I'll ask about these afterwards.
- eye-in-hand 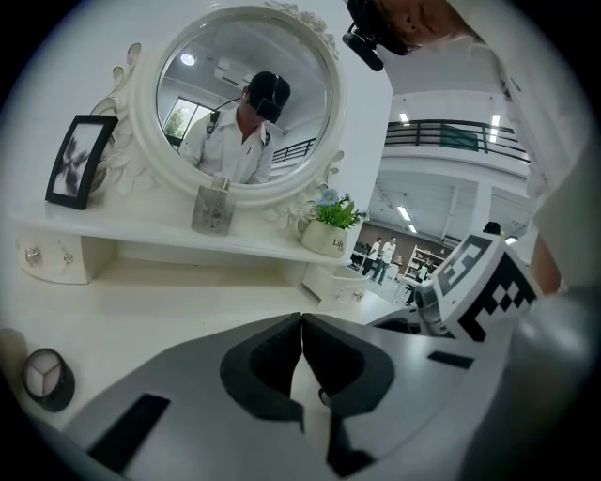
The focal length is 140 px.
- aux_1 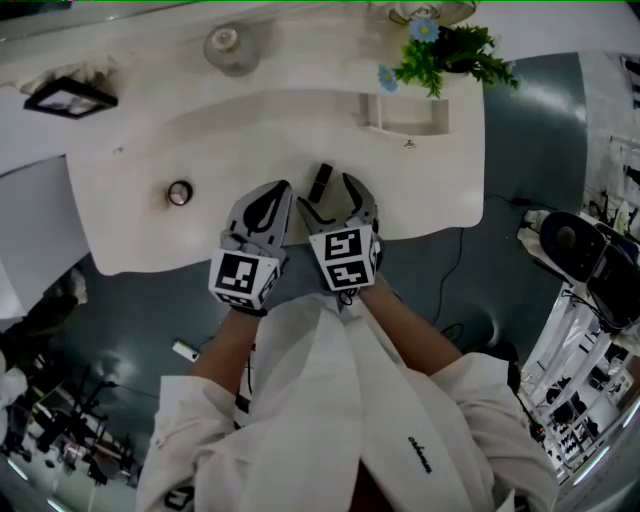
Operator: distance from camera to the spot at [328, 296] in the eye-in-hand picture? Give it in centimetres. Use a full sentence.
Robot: Along the camera's viewing axis, the spot at [328, 296] in the eye-in-hand picture is 26.3 cm out.
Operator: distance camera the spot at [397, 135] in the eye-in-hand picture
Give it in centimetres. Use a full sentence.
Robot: The depth of the spot at [397, 135] in the eye-in-hand picture is 222.9 cm.
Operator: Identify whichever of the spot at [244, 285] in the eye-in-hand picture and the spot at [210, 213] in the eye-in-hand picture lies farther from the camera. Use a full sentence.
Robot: For the spot at [244, 285] in the eye-in-hand picture versus the spot at [210, 213] in the eye-in-hand picture, the deeper object is the spot at [244, 285] in the eye-in-hand picture.
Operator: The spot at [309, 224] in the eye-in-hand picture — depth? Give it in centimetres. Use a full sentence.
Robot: Looking through the camera, the spot at [309, 224] in the eye-in-hand picture is about 38.7 cm away.
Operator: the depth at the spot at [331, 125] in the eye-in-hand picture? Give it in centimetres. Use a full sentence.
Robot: The photo places the spot at [331, 125] in the eye-in-hand picture at a depth of 36.7 cm.
